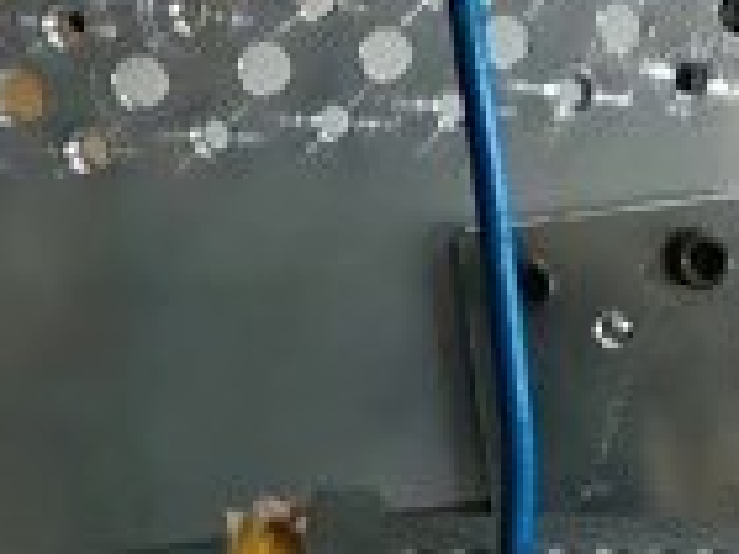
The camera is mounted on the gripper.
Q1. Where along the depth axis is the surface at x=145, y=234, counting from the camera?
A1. approx. 26.7 cm

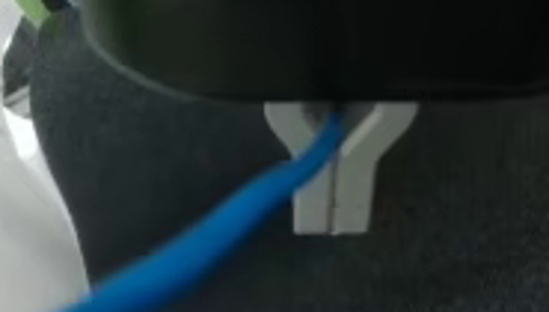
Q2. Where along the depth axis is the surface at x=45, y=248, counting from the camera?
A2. approx. 65.1 cm

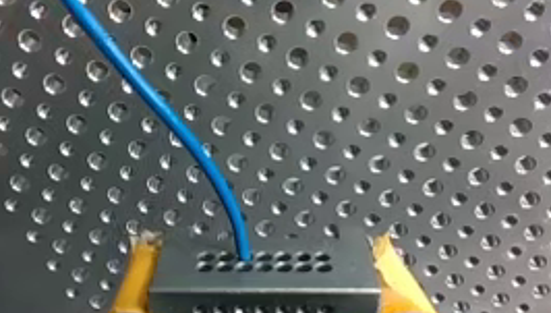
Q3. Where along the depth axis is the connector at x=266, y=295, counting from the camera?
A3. approx. 10.8 cm

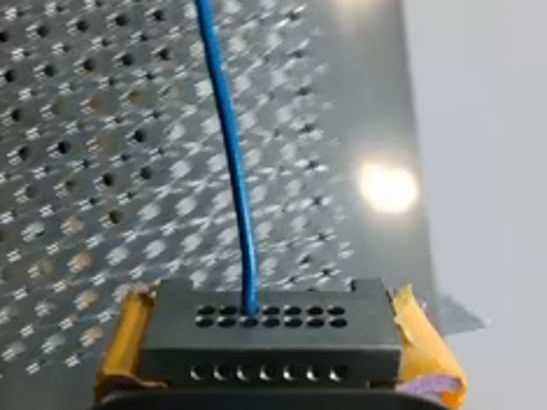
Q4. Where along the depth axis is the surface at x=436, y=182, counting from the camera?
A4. approx. 41.6 cm

